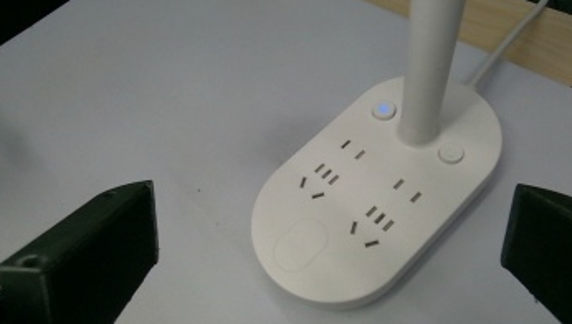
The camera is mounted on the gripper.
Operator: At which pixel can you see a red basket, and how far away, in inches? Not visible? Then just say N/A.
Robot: N/A
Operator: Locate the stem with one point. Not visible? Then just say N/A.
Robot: x=429, y=48
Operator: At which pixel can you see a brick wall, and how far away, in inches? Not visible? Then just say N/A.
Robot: N/A
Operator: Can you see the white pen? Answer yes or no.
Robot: no
